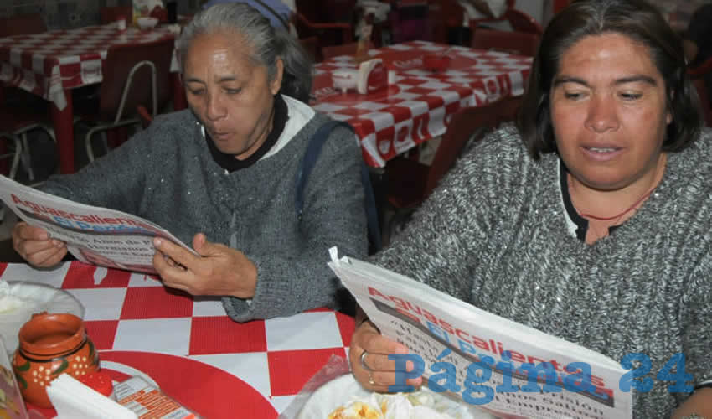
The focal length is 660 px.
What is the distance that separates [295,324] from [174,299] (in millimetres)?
294

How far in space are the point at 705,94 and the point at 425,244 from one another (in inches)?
98.9

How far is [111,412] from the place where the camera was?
861 mm

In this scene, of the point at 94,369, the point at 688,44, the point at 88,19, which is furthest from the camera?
the point at 88,19

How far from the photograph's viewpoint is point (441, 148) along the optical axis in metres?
2.74

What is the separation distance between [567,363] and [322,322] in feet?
2.16

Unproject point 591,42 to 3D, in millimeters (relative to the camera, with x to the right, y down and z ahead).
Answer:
(458, -325, 1280)

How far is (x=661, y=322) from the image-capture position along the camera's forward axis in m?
1.27

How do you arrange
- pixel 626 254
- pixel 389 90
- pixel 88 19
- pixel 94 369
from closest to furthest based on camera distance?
1. pixel 94 369
2. pixel 626 254
3. pixel 389 90
4. pixel 88 19

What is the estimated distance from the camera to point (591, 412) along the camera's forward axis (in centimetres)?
96

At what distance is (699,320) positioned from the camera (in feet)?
4.09

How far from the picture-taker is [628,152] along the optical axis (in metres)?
1.25

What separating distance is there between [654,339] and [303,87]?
1.20 metres

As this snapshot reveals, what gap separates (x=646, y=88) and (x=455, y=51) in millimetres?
3610

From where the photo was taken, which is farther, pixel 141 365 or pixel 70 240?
pixel 70 240

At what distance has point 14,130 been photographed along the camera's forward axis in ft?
12.8

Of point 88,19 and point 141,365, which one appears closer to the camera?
point 141,365

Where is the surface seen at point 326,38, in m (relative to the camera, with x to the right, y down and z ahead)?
(-0.33, -1.89, 7.25)

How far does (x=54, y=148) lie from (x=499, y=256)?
4.74 meters

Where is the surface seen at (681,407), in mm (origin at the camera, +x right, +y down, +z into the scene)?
(572, 348, 1157)

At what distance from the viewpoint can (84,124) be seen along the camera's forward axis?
171 inches

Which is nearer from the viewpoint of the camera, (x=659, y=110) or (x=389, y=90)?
(x=659, y=110)

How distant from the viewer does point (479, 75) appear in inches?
155
